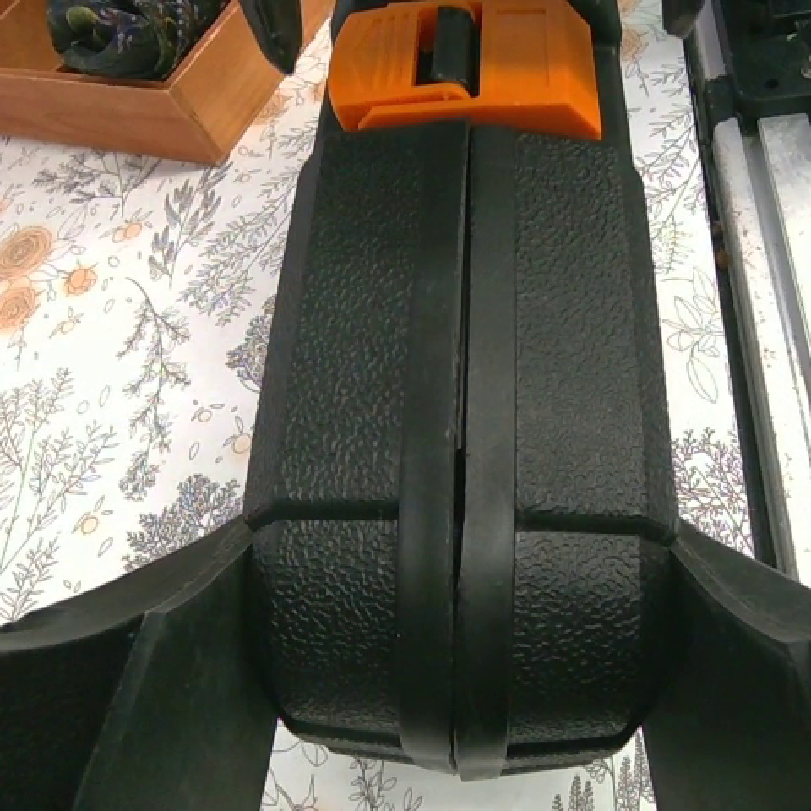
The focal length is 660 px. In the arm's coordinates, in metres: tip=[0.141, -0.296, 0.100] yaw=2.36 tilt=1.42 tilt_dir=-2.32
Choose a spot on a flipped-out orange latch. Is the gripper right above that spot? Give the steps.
Flipped-out orange latch: at (534, 68)
Going straight down, the gripper lands at: (460, 495)
Error right in the picture ≈ 0.029 m
Error up in the picture ≈ 0.059 m
Picture right, in the arm's axes = (cos(yaw), sin(yaw)) = (cos(2.36), sin(2.36)) = (-0.710, 0.704)
Picture up, in the arm's axes = (-sin(yaw), cos(yaw)) = (-0.704, -0.710)
Move = error right × picture right + error up × picture up = 0.029 × (-0.710, 0.704) + 0.059 × (-0.704, -0.710) = (-0.062, -0.021) m
Target = tip + move = (0.141, -0.296) + (-0.062, -0.021) = (0.079, -0.317) m
Distance to move = √((-0.062)² + (-0.021)²) = 0.065 m
Lined up (within 0.02 m)? 0.065 ≥ 0.02, so no
